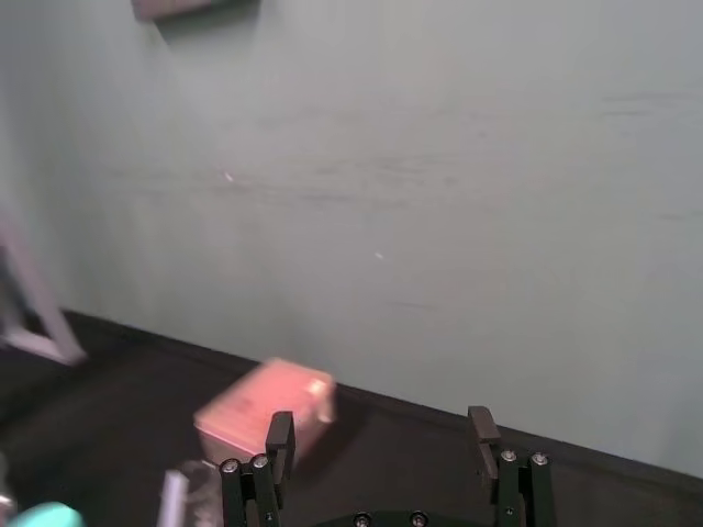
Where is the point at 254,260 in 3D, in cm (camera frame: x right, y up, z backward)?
(-21.4, 2.1, -91.3)

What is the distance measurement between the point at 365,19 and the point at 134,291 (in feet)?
3.034

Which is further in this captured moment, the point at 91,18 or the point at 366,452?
the point at 91,18

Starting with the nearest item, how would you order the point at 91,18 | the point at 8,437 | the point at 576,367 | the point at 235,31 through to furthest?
the point at 8,437 < the point at 576,367 < the point at 235,31 < the point at 91,18

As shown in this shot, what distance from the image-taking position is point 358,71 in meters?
0.658

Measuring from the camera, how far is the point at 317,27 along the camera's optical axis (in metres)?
0.661

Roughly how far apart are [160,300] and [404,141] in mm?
796

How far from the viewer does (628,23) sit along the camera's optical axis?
0.491 metres

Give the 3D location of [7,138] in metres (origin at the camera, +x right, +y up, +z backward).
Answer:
(-0.957, 0.362, -1.177)

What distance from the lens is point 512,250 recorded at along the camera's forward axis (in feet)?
2.132

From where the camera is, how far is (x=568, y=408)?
2.301ft

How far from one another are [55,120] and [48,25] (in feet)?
0.692

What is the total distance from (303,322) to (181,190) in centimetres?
39.0

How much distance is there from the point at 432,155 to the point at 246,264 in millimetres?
472

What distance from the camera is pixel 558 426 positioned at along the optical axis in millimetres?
722

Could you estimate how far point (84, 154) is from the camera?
104.7 cm

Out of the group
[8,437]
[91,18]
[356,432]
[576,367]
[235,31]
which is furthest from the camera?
[91,18]

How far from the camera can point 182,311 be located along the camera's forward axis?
1.101 metres

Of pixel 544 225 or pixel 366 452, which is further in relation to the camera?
pixel 544 225

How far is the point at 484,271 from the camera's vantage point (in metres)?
0.683

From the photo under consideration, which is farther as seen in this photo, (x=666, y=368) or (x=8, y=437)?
(x=666, y=368)

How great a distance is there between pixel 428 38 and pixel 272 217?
422 millimetres

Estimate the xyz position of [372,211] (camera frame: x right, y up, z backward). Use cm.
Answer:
(2.9, 10.1, -73.6)
